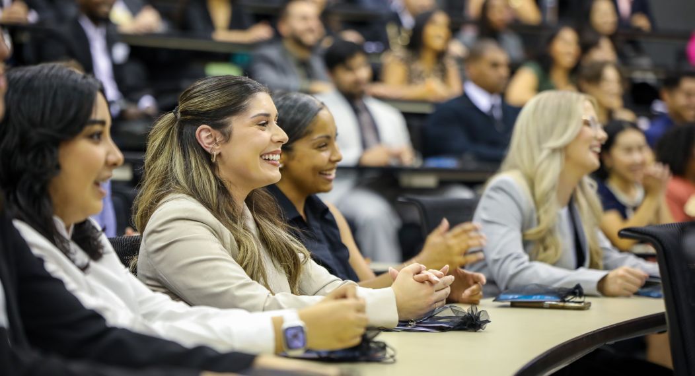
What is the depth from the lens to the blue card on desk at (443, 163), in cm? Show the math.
Edge pixels: (423, 161), (459, 163)
True size across the line of sight ≈ 20.9 cm
Apparent size = √((459 − 423)² + (163 − 161)²) = 36 px
Focal length ≈ 1670 px
Depth = focal length × true size ÷ apparent size = 1670 × 20.9 ÷ 36 = 969.5 cm
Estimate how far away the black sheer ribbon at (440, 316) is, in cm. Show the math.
Edge pixels: (398, 322), (490, 320)
True size across the line of sight ≈ 21.2 cm
Apparent size = √((490 − 398)² + (322 − 320)²) = 92 px
Depth = focal length × true size ÷ apparent size = 1670 × 21.2 ÷ 92 = 384.8 cm
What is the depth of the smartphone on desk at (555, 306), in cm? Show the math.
Edge pixels: (509, 305), (591, 305)
True size across the line of sight ≈ 22.8 cm
Apparent size = 591 − 509 = 82 px
Depth = focal length × true size ÷ apparent size = 1670 × 22.8 ÷ 82 = 464.3 cm
